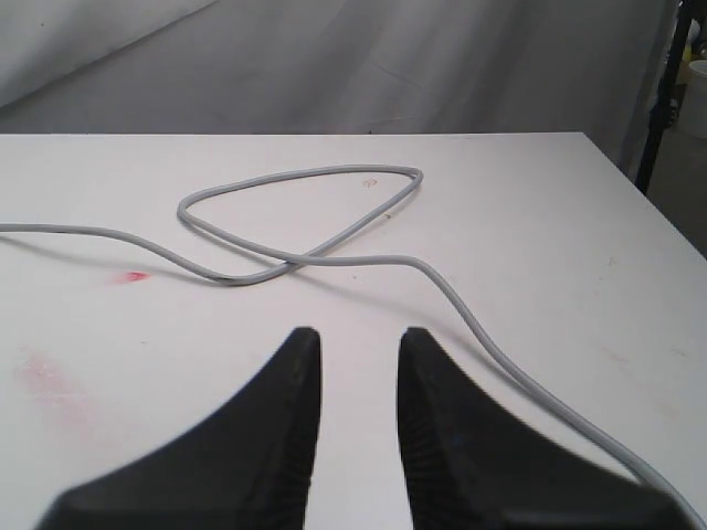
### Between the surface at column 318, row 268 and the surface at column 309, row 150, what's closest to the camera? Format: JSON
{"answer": "surface at column 318, row 268"}

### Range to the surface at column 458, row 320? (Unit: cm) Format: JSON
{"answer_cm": 39.1}

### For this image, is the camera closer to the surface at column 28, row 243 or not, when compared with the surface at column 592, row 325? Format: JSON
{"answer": false}

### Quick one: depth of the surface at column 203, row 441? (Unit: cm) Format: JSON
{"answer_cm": 7.1}

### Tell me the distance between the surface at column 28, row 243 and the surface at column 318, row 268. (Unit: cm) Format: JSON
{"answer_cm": 24.9}

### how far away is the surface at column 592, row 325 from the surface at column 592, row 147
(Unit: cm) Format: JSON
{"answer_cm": 32.2}

